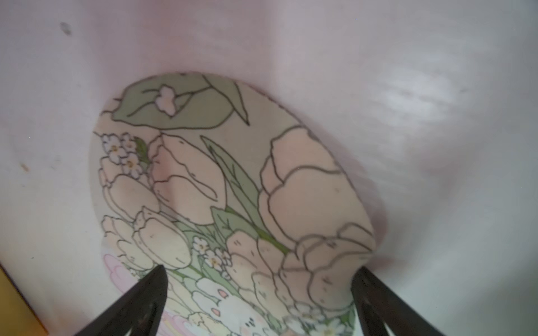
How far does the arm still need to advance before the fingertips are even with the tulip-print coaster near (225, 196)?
16 mm
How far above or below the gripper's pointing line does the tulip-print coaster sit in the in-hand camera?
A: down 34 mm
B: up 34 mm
B: up 34 mm
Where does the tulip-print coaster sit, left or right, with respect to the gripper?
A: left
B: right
A: left
